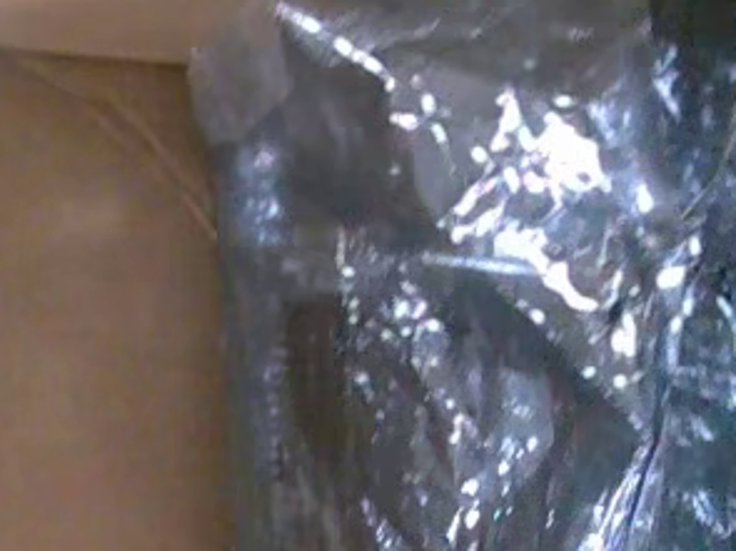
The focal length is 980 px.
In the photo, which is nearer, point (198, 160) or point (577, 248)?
point (577, 248)

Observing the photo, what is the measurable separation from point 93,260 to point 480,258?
0.110 metres

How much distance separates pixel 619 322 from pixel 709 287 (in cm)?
2.0

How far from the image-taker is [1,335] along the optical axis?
0.804 feet

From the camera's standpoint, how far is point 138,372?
27.6 centimetres

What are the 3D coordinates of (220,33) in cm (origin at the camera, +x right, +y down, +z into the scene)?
(-4.1, -6.7, 26.7)

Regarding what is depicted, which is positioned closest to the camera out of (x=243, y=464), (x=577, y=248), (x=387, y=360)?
(x=577, y=248)

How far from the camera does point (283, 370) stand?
0.277 m

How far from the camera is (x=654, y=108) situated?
21.3 cm

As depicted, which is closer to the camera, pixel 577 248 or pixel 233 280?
pixel 577 248

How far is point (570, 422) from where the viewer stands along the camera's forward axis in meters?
0.222

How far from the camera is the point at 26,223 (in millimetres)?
253

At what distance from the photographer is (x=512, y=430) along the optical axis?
23.1 cm

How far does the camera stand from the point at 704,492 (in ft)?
0.707

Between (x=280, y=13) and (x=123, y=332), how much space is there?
100 millimetres

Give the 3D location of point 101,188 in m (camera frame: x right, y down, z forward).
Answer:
(-0.076, -0.025, 0.272)

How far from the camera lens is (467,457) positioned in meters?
0.239

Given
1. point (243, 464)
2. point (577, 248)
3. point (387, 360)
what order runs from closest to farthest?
point (577, 248) < point (387, 360) < point (243, 464)

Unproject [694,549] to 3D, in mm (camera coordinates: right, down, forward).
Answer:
(69, 59, 217)

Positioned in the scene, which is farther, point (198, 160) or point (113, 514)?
point (198, 160)

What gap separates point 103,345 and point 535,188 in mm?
126
